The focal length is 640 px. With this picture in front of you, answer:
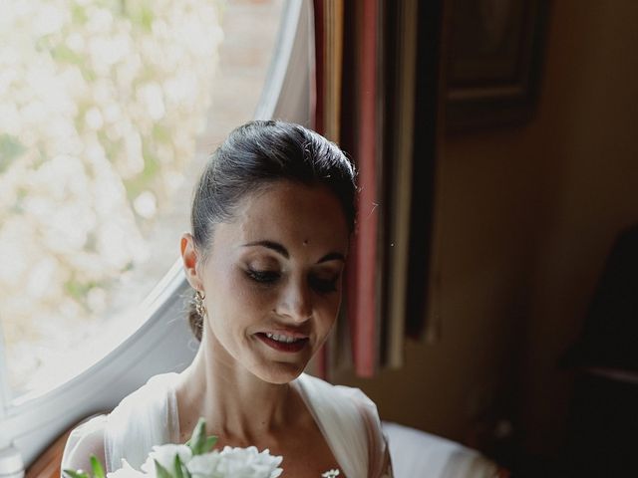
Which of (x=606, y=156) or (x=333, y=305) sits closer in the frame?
(x=333, y=305)

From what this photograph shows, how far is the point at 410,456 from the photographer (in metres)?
1.19

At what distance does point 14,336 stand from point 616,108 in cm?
200

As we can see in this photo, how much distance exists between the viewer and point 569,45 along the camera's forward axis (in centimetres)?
220

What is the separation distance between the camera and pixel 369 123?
1117mm

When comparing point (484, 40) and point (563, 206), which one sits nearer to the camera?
point (484, 40)

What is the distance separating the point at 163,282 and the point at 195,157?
0.76 ft

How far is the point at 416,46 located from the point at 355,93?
0.17 m

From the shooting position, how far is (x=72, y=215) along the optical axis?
1.05 metres

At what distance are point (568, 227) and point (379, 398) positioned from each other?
110cm

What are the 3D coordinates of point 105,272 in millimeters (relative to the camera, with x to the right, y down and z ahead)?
(-369, 58, 1101)

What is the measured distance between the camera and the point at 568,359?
1881 millimetres

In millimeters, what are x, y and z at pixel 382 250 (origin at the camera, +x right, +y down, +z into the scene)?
(123, 22, 1239)

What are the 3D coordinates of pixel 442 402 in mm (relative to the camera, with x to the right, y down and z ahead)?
(389, 518, 2014)

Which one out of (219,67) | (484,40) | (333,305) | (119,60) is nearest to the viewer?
(333,305)

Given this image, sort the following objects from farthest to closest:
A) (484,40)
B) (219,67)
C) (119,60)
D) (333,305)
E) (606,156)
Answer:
(606,156), (484,40), (219,67), (119,60), (333,305)

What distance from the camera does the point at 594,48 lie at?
2.18m

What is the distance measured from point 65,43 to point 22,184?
0.74ft

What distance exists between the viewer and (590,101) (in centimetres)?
223

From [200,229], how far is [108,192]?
15.3 inches

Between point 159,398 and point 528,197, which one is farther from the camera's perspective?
point 528,197

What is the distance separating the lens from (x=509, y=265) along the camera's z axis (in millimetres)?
2250

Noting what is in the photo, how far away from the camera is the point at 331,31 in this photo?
1018 millimetres
